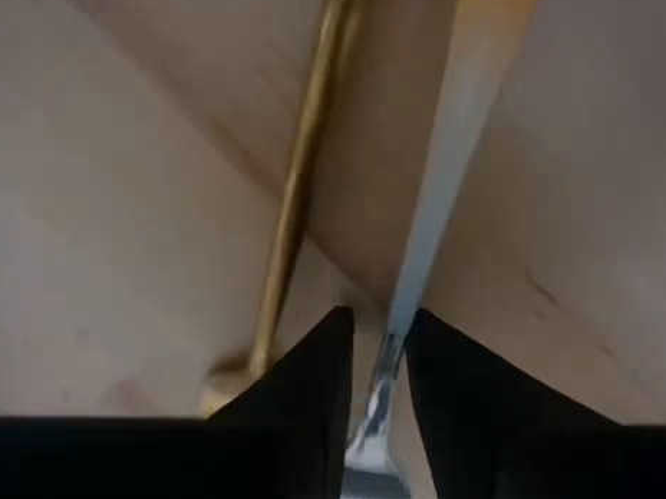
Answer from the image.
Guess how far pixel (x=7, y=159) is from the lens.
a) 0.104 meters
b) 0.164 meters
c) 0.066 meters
a)
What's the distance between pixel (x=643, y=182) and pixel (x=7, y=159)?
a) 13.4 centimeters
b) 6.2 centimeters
a)
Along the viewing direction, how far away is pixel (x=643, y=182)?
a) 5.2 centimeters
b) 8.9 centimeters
b)
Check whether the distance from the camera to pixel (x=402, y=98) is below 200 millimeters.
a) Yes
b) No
a)
